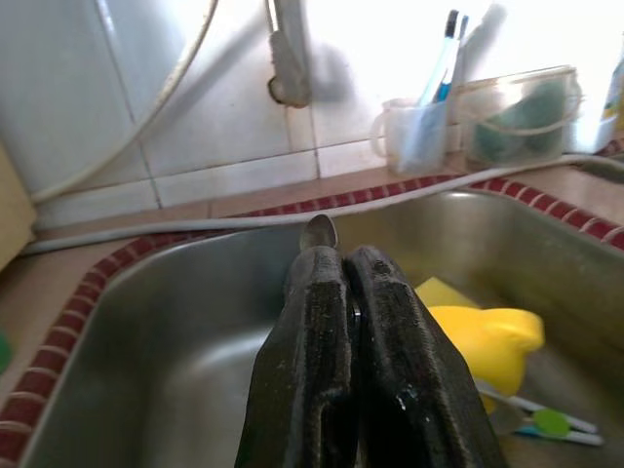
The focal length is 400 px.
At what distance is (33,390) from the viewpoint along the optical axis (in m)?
0.22

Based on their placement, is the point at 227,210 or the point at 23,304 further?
the point at 227,210

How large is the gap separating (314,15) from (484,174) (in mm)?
238

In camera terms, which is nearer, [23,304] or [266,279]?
[23,304]

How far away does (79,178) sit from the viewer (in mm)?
403

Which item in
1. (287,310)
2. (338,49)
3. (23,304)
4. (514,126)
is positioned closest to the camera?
(287,310)

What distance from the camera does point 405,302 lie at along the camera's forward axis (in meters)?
0.07

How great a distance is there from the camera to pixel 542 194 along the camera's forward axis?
1.190 ft

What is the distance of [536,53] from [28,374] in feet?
1.79

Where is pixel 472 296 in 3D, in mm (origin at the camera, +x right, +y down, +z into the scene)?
(173, 72, 434)

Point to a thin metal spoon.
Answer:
(319,230)

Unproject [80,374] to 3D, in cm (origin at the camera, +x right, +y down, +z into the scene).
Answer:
(-15.4, 9.3, 25.5)

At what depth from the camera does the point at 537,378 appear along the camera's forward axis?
355mm

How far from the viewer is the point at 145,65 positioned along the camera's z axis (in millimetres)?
384

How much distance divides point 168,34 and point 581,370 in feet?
1.58

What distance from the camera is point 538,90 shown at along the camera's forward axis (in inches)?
14.76

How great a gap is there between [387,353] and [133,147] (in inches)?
16.48

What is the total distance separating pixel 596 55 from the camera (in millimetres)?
393
